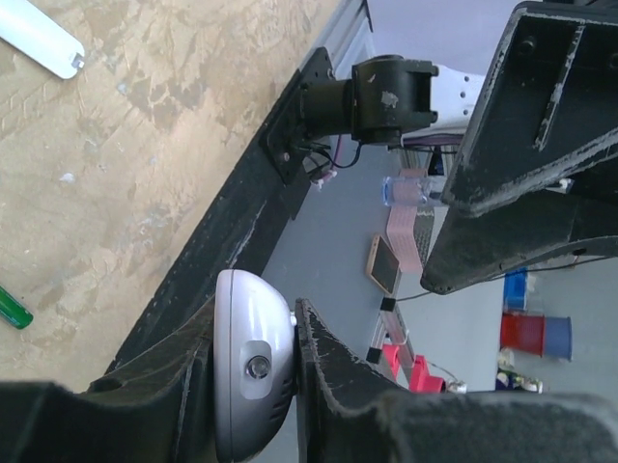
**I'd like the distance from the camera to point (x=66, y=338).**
It's 25.1cm away.

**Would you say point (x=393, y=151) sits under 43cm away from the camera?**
Nope.

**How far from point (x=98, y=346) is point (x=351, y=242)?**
Estimated: 46.7cm.

